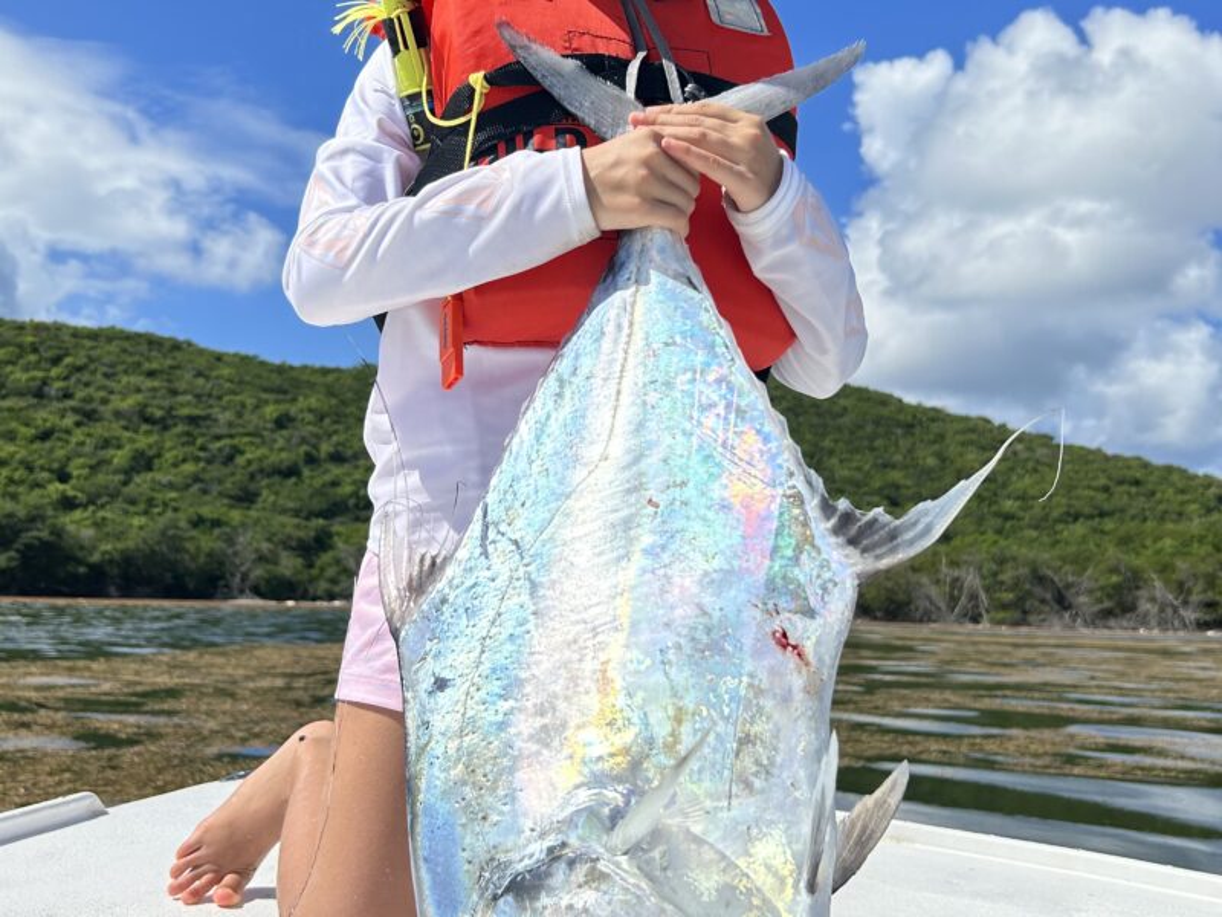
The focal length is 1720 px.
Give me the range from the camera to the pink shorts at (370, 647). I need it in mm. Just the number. 1338
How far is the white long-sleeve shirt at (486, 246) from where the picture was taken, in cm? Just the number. 120.4
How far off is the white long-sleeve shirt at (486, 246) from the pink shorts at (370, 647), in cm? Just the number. 33.9
